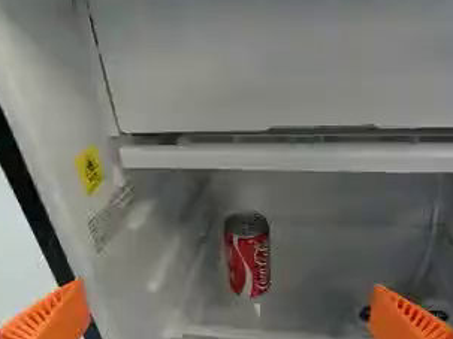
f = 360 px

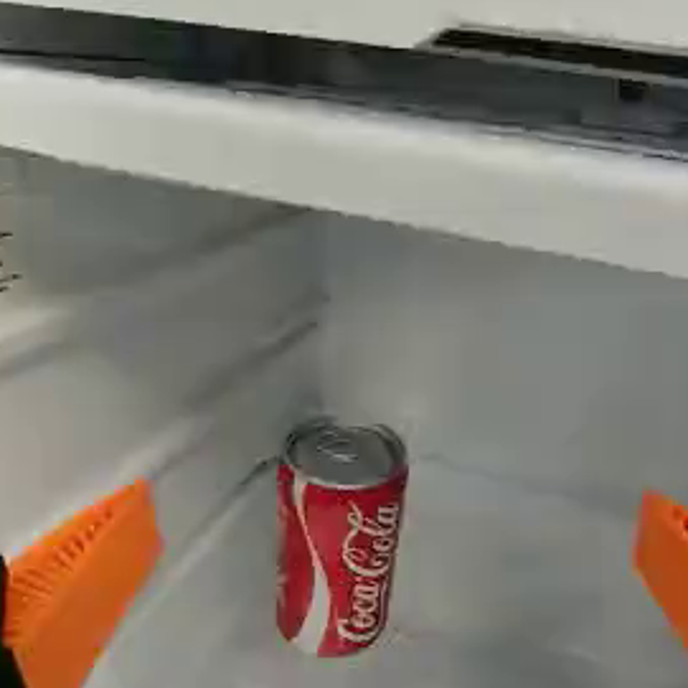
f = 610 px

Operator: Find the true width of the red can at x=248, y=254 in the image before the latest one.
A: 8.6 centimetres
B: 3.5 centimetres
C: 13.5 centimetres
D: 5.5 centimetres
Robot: D
